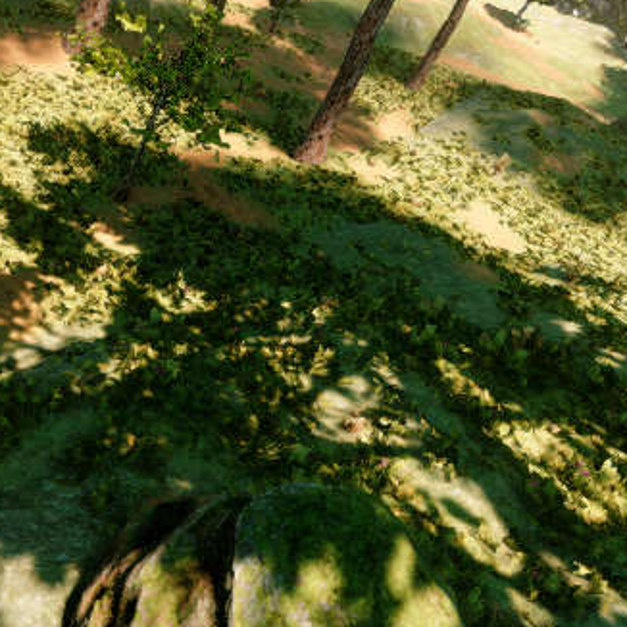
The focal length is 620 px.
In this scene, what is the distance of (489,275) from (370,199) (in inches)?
206

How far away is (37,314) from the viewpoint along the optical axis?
11.3 metres

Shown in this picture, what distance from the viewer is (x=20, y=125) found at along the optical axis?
1528 centimetres

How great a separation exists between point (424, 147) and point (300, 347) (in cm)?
1658

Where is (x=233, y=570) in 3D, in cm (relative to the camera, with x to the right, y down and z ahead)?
(-60, 174, 466)

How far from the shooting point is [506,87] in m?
35.6

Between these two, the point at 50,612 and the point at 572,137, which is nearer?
the point at 50,612

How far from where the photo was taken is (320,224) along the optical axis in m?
17.7

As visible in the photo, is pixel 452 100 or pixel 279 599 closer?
pixel 279 599

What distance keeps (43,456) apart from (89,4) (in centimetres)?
1655

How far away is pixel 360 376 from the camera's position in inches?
437

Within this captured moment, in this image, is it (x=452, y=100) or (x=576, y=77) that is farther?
(x=576, y=77)

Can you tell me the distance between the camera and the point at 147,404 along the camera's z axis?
8.70 meters

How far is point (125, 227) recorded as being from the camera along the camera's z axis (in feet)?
47.0

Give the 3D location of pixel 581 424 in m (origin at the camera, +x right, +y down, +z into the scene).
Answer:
(4.18, 1.62, 11.14)

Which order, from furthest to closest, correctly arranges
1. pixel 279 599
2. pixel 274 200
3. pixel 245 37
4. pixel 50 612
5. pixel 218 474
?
pixel 245 37 > pixel 274 200 > pixel 218 474 > pixel 50 612 > pixel 279 599

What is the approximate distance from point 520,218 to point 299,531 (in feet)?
63.8

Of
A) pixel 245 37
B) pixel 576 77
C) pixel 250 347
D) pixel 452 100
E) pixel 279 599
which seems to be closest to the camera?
pixel 279 599

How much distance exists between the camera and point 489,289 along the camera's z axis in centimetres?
1509

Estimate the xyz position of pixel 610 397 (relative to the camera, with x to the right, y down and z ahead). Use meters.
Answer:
(5.17, 1.32, 12.39)

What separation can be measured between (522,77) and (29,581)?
136 feet

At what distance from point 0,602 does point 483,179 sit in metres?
22.1

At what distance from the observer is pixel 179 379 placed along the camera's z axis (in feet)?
30.5
